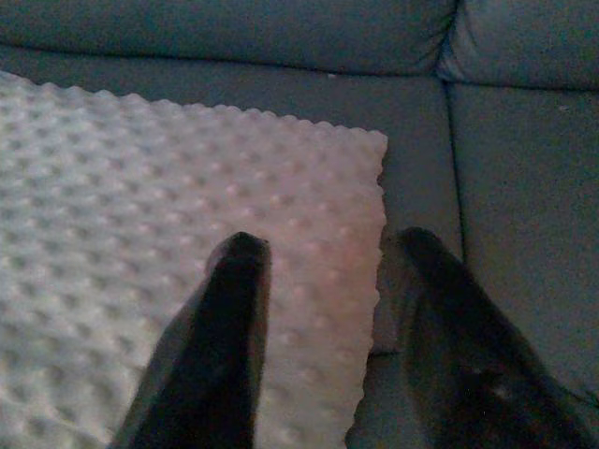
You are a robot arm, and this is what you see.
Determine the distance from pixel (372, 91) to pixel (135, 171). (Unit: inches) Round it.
about 8 in
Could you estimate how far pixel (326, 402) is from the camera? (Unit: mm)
about 158 mm
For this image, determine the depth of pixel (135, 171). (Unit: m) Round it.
about 0.22 m
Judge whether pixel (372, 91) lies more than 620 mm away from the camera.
no
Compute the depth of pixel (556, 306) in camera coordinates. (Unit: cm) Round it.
about 23 cm
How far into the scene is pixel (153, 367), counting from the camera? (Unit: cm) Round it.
about 6 cm
